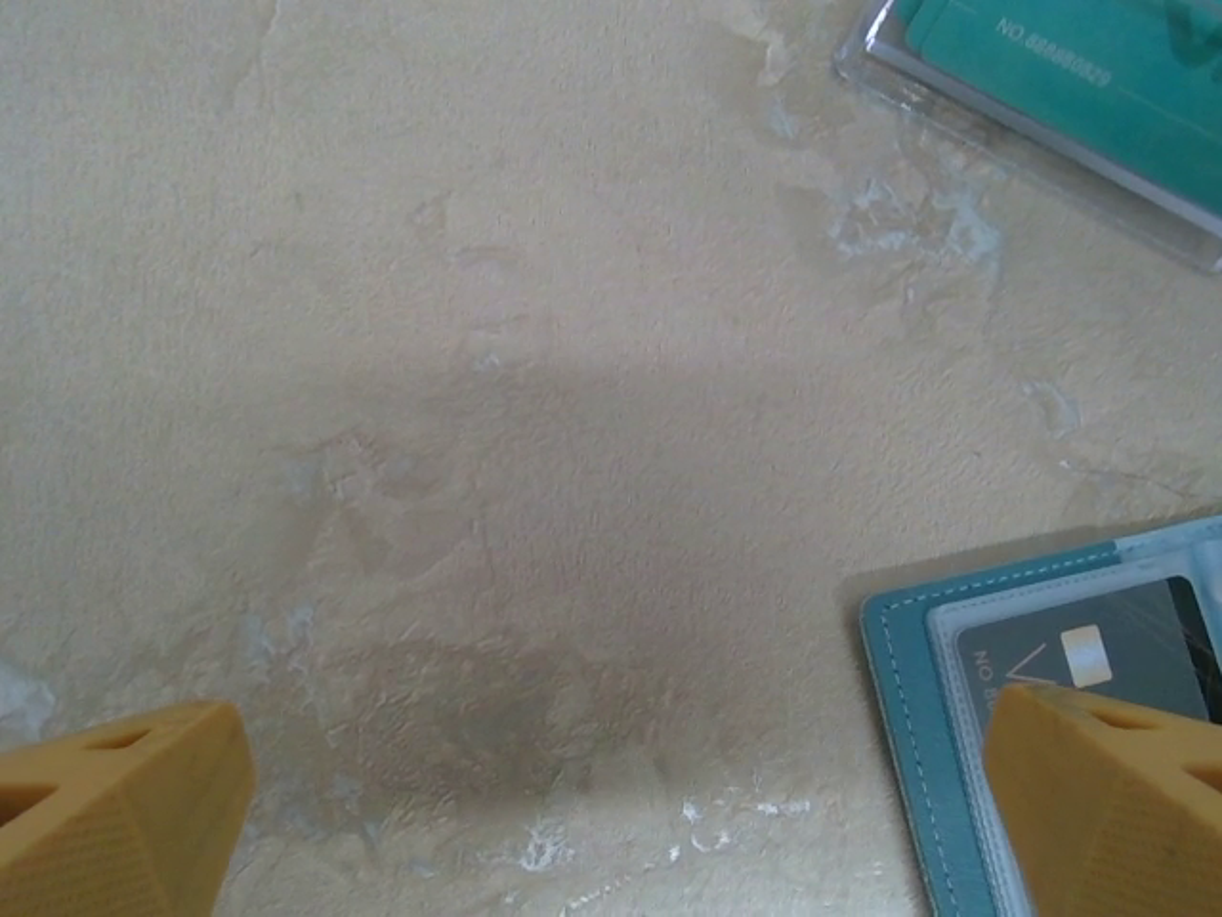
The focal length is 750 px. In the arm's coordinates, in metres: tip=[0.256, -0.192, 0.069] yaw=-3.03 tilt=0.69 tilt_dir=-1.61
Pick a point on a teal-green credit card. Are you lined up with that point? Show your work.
Teal-green credit card: pixel (1121, 75)
Going straight down, the gripper lands at: (575, 689)
Offset right in the image ≈ 0.119 m
Offset up in the image ≈ 0.133 m
Image right, in the arm's axes = (cos(yaw), sin(yaw)) = (cos(-3.03), sin(-3.03)) = (-0.994, -0.111)
Image up, in the arm's axes = (-sin(yaw), cos(yaw)) = (0.111, -0.994)
Move = offset right * image right + offset up * image up = 0.119 * (-0.994, -0.111) + 0.133 * (0.111, -0.994) = (-0.104, -0.145) m
Target = tip + move = (0.256, -0.192) + (-0.104, -0.145) = (0.152, -0.337) m
Distance to move = sqrt((-0.104)^2 + (-0.145)^2) = 0.178 m
Lined up (within 0.02 m)? 0.178 >= 0.02, so no
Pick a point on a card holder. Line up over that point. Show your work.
Card holder: pixel (1117, 619)
Going straight down, the gripper lands at: (575, 689)
Offset right in the image ≈ 0.109 m
Offset up in the image ≈ 0.014 m
Image right, in the arm's axes = (cos(yaw), sin(yaw)) = (cos(-3.03), sin(-3.03)) = (-0.994, -0.111)
Image up, in the arm's axes = (-sin(yaw), cos(yaw)) = (0.111, -0.994)
Move = offset right * image right + offset up * image up = 0.109 * (-0.994, -0.111) + 0.014 * (0.111, -0.994) = (-0.107, -0.026) m
Target = tip + move = (0.256, -0.192) + (-0.107, -0.026) = (0.149, -0.218) m
Distance to move = sqrt((-0.107)^2 + (-0.026)^2) = 0.110 m
Lined up already (within 0.02 m)? 0.110 >= 0.02, so no
